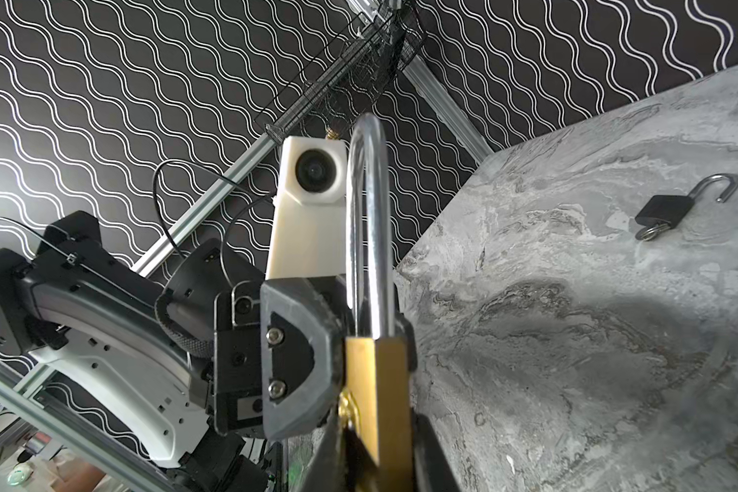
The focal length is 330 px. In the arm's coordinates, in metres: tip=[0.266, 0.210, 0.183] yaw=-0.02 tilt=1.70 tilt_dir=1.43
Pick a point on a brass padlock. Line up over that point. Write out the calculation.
Brass padlock: pixel (376, 368)
Where the gripper would land: (375, 435)
Gap right in the image ≈ 0.020 m
Gap up in the image ≈ -0.014 m (as if seen from straight overhead; perspective puts the point's pixel above the landing spot)
Image right, in the arm's axes = (cos(yaw), sin(yaw)) = (cos(-0.02), sin(-0.02)) = (1.000, -0.020)
Image up, in the arm's axes = (-sin(yaw), cos(yaw)) = (0.020, 1.000)
Move = gap right × image right + gap up × image up = 0.020 × (1.000, -0.020) + (-0.014) × (0.020, 1.000) = (0.020, -0.014) m
Target = tip + move = (0.266, 0.210) + (0.020, -0.014) = (0.286, 0.196) m
Length of the move = √(0.020² + (-0.014)²) = 0.024 m
Lined up to begin with (within 0.02 m)? 0.024 ≥ 0.02, so no
